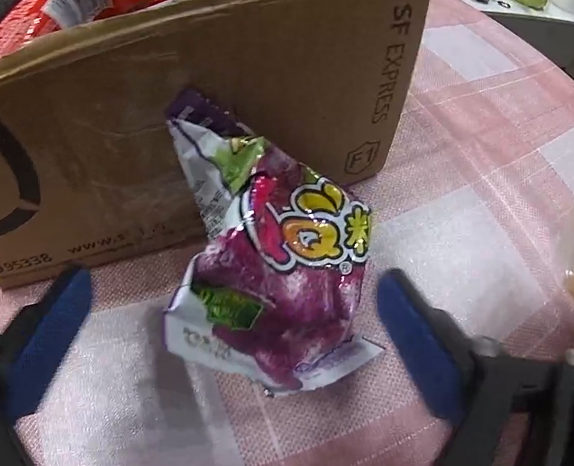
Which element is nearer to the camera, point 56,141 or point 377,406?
point 56,141

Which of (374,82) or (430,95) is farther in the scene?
(430,95)

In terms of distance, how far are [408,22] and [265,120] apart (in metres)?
0.074

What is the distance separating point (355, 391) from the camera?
162 millimetres

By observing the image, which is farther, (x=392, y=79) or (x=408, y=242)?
(x=408, y=242)

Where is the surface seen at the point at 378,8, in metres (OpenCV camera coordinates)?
(0.037, -0.082, 0.116)

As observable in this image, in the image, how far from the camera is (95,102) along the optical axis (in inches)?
4.07

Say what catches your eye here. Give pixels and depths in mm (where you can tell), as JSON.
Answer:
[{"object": "cardboard box", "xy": [101, 125], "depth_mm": 112}, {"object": "purple snack bag", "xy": [278, 268]}]

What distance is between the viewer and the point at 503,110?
0.905 ft

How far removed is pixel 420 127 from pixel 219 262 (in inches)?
8.39

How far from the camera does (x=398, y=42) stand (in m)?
0.135

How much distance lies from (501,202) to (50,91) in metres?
0.263

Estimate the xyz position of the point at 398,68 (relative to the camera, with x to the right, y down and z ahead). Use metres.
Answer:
(0.053, -0.072, 0.149)

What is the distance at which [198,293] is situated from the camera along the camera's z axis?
0.358 feet

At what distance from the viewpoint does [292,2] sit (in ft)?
0.333

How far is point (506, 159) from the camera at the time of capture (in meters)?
0.245

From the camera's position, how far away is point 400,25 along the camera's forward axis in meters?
0.127

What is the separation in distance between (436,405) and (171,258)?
15.5 centimetres
